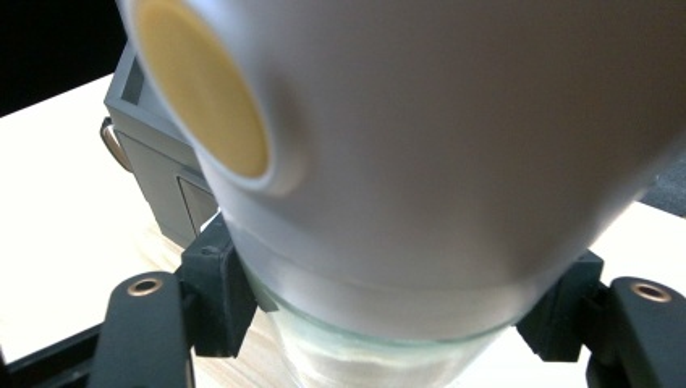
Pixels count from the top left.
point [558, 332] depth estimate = 7.6 centimetres
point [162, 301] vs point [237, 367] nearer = point [162, 301]
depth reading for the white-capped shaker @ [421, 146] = 3.8 centimetres
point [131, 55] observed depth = 27.1 centimetres
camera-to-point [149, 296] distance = 6.4 centimetres
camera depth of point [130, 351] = 5.3 centimetres
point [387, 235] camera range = 4.8 centimetres
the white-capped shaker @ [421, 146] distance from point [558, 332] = 6.4 centimetres
